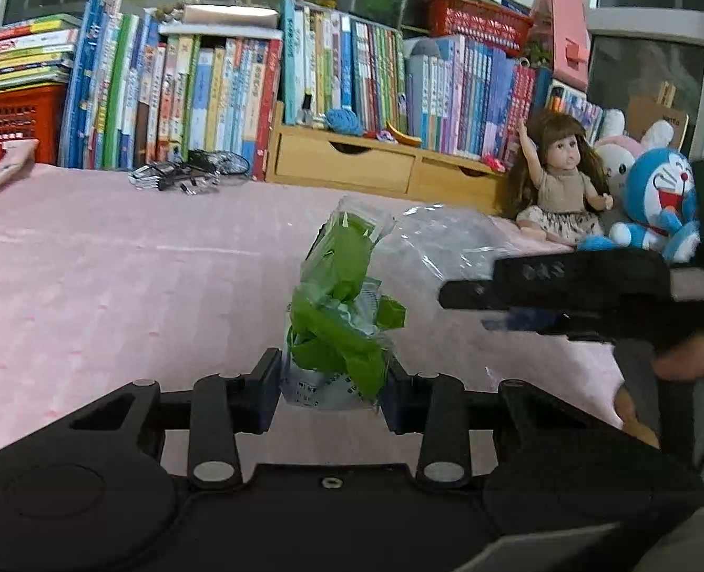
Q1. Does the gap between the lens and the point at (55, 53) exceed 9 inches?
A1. Yes.

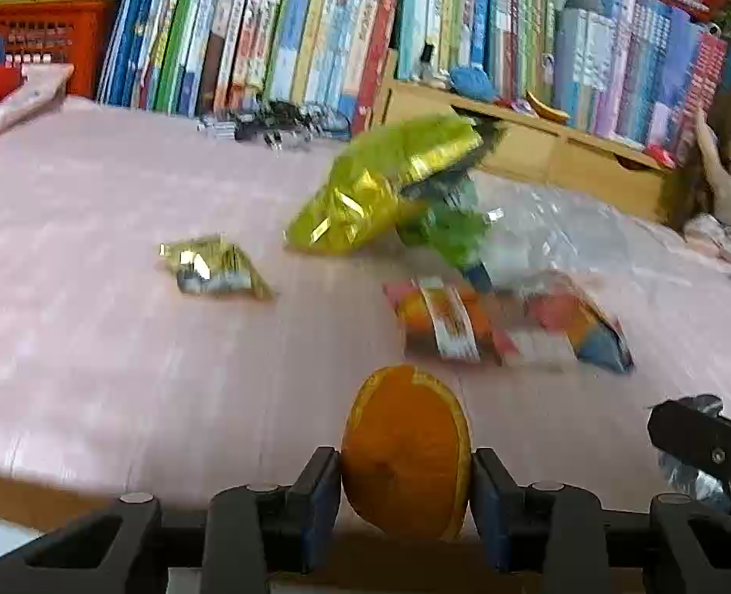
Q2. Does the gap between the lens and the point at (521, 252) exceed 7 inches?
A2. Yes.

